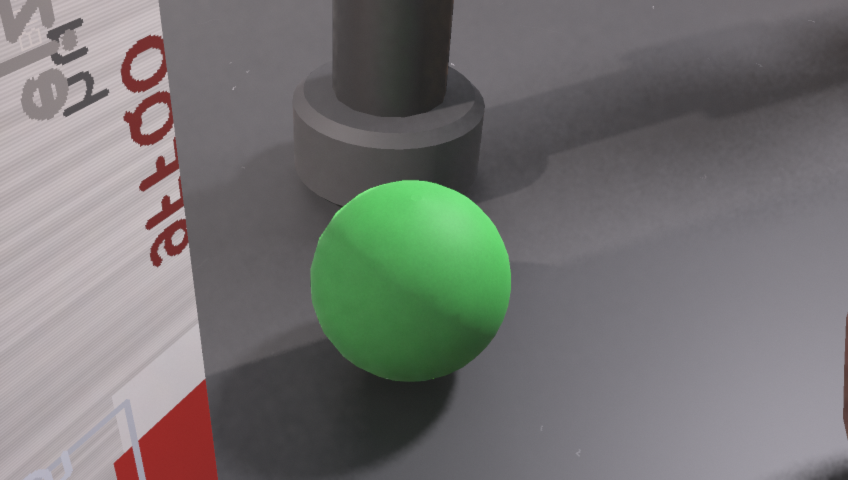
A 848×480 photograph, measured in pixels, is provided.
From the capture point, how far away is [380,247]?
0.226 metres

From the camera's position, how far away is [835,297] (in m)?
0.303

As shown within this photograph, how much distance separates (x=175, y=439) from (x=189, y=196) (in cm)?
15.1

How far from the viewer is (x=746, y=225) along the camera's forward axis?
33.4 cm

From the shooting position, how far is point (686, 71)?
438 millimetres

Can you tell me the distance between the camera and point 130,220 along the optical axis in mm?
155

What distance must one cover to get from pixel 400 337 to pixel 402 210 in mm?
33

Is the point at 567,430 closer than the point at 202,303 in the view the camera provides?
Yes

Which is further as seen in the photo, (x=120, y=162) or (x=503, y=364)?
(x=503, y=364)

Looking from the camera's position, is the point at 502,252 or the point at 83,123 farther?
the point at 502,252

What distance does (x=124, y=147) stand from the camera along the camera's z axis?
147 mm

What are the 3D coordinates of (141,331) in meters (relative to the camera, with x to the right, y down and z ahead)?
(-0.054, 0.017, 0.169)

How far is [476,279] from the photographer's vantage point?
22.9cm

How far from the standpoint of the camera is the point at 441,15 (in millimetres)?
299

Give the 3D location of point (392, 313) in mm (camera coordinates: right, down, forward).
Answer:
(-8, 19, 224)

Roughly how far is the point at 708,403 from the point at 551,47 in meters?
0.242
